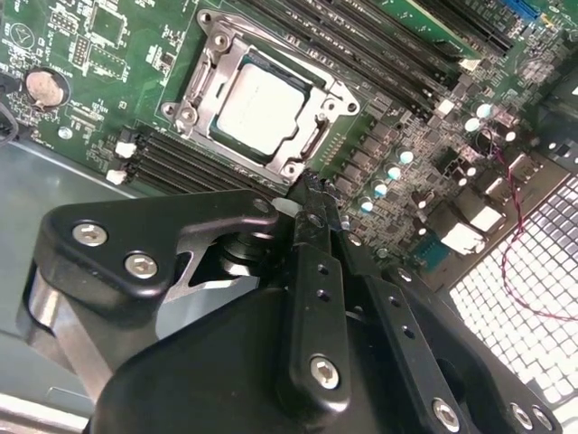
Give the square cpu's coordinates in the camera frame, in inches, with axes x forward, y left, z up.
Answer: (8.1, 0.5, 2.4)
